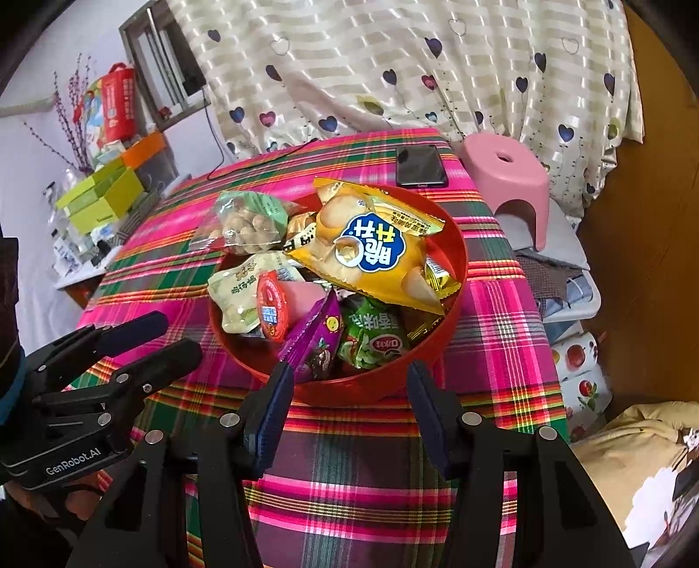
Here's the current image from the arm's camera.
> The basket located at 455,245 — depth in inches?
8.3
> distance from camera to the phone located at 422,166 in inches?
14.6
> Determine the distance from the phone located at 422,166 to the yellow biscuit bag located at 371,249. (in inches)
11.6
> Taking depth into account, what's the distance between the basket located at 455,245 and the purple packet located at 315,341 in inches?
5.6
